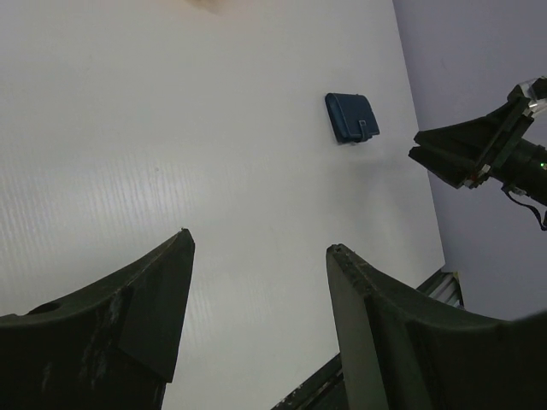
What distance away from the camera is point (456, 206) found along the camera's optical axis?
0.775m

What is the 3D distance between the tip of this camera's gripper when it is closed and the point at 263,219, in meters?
0.227

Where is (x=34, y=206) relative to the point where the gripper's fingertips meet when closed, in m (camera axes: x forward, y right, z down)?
(0.074, -0.156, -0.021)

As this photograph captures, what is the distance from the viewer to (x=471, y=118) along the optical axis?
733mm

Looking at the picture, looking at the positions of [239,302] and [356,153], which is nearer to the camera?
[239,302]

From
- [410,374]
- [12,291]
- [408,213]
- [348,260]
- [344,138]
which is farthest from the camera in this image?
[408,213]

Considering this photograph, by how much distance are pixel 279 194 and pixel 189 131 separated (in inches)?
5.21

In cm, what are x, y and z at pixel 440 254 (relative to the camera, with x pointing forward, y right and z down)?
(76.8, 38.0, 10.6)

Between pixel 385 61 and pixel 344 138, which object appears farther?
pixel 385 61

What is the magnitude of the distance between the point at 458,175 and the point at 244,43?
0.329 metres

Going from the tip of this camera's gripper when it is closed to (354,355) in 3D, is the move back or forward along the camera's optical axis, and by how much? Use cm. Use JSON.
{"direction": "back", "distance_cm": 4.6}

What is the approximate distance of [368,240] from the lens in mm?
538

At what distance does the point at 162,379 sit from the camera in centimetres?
10.8

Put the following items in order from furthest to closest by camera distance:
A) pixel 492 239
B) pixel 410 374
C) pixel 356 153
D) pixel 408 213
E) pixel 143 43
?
pixel 492 239 → pixel 408 213 → pixel 356 153 → pixel 143 43 → pixel 410 374

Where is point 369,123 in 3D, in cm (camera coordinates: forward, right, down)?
(54.6, 15.4, -14.0)

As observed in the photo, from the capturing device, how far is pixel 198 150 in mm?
326

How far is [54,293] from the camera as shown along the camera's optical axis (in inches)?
8.80

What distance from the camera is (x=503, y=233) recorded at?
721mm

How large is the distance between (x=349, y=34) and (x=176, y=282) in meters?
0.605

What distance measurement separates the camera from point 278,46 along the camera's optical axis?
1.446 feet

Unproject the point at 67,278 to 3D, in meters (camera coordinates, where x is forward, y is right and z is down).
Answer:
(0.231, -0.145, 0.048)

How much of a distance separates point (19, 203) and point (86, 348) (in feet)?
0.668

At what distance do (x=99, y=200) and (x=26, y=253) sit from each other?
5.9 cm

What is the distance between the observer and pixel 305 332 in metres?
0.400

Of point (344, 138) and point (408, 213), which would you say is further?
point (408, 213)

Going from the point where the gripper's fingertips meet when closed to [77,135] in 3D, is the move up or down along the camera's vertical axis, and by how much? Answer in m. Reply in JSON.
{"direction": "up", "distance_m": 0.074}

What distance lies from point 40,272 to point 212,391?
0.176 m
